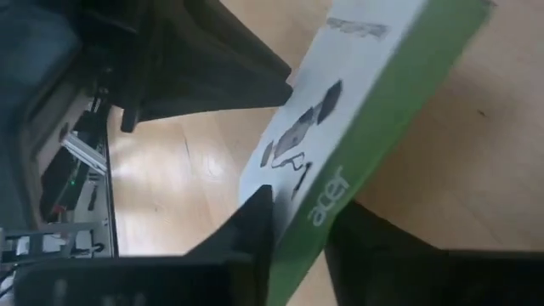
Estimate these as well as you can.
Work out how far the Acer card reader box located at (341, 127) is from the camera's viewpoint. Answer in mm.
~74 mm
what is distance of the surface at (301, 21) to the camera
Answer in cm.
~16.2 cm
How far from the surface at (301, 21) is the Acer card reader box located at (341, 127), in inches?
~4.4 in
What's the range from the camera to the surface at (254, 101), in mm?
~140 mm
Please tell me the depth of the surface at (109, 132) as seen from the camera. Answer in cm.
~50.1 cm
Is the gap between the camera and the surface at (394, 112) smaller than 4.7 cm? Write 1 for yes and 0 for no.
0
